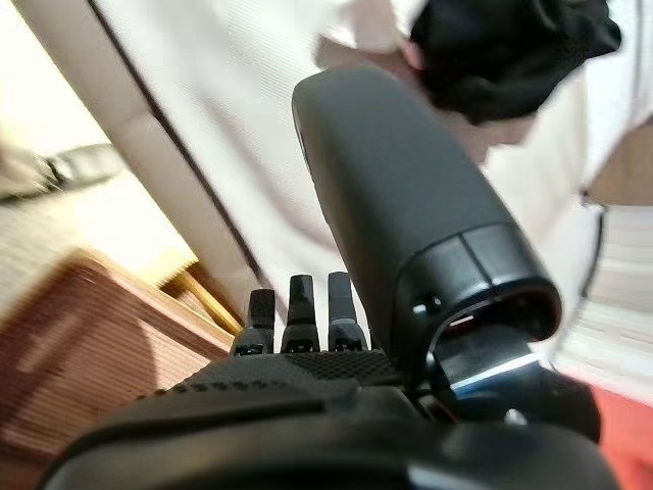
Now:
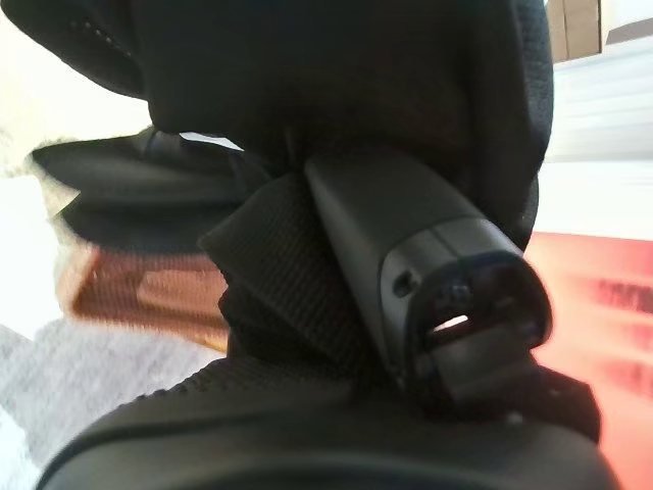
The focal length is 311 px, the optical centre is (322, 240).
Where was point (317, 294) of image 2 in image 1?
moved
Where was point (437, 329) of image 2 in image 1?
moved
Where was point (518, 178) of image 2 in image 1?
moved
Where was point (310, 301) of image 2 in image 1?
moved
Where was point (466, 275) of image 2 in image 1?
on the gripper
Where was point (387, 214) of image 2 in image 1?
moved
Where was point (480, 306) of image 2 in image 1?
on the gripper
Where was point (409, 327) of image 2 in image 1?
on the gripper
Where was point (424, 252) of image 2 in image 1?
on the gripper
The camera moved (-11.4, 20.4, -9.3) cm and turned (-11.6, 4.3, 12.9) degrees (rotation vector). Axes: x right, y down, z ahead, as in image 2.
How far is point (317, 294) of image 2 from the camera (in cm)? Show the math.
In image 1: it moved, so can't triangulate
Depth by eye: about 6.4 cm
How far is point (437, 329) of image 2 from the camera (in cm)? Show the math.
In image 1: it moved, so can't triangulate
Depth by eye: about 5.3 cm
